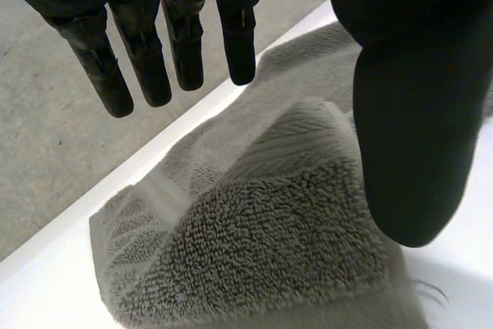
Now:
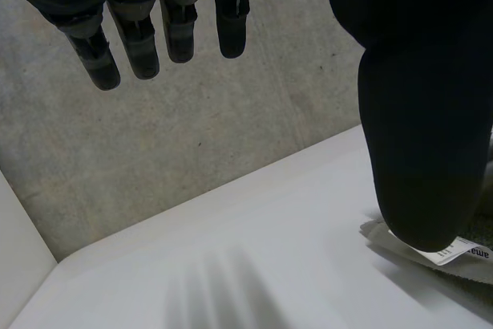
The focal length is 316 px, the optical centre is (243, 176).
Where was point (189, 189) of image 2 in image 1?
[65, 195]
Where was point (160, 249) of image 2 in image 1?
[33, 268]
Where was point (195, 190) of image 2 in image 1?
[73, 193]
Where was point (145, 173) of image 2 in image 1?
[3, 193]
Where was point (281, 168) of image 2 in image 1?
[157, 142]
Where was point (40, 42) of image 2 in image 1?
out of view
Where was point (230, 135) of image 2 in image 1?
[92, 123]
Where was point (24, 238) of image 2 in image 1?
out of view
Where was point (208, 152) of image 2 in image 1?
[72, 148]
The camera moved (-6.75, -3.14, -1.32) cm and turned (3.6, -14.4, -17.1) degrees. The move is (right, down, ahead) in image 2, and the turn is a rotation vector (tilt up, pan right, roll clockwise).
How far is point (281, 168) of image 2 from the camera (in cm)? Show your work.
Same point in image 1: (157, 142)
Lens distortion: small
Corrected for the turn = (157, 142) rotated by (-3.6, 14.4, 17.1) degrees = (248, 151)
Shift in x = 248 − 281 = -33 px
Pixels from centre = 248 − 243 = 5 px
Depth = (focal length × move right − pixels from centre × move ahead) ÷ shift = (316 × (-6.75) − 5 × (-1.32)) ÷ (-33) = (-2133 − (-6.6)) ÷ (-33) = -2126.4 ÷ (-33) = 64.4 cm
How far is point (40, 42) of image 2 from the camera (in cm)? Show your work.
Same point in image 1: out of view, so can't triangulate
Estimated depth ≈ 56.0 cm
